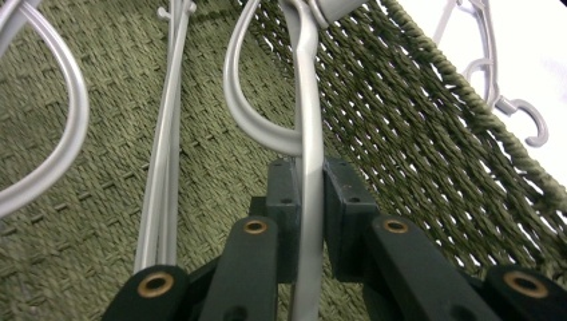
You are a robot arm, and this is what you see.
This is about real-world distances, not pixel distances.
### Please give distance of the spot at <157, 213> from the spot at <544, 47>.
Close to 605 millimeters.

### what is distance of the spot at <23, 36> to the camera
That's 208 millimeters.

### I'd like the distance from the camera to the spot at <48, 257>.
Approximately 167 millimeters.

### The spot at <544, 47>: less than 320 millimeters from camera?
No

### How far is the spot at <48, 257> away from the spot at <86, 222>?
It comes to 25 millimeters.

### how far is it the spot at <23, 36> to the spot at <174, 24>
It comes to 105 millimeters.

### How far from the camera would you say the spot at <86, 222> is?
Around 178 millimeters.

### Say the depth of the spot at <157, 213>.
The depth is 187 millimeters.

